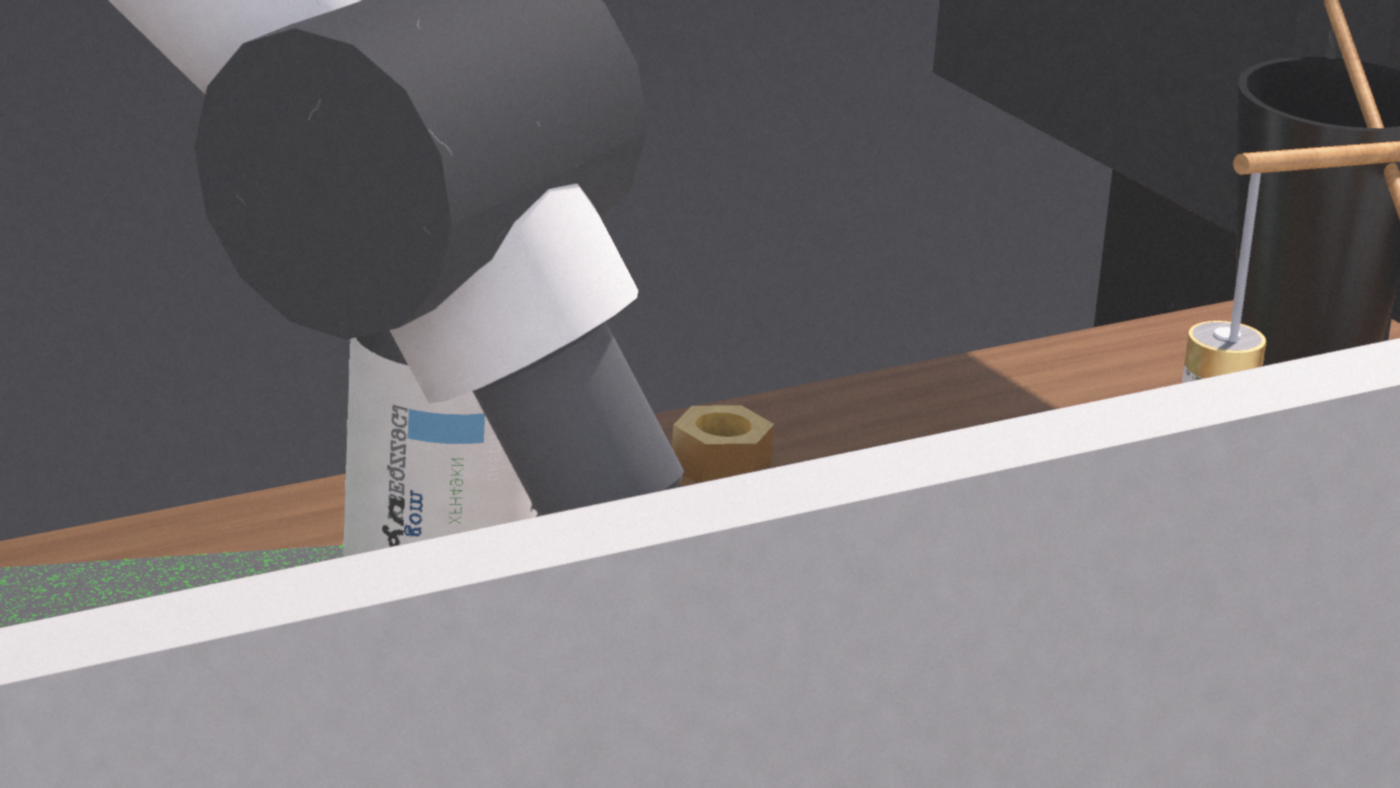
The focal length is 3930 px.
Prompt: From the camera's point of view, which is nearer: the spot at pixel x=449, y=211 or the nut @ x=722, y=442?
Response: the spot at pixel x=449, y=211

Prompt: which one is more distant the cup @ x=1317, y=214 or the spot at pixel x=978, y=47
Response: the spot at pixel x=978, y=47

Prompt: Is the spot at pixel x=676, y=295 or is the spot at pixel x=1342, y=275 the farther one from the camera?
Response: the spot at pixel x=676, y=295

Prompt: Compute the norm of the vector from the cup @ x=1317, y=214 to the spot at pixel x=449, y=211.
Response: about 0.44 meters

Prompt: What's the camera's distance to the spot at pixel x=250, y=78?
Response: about 1.13 meters

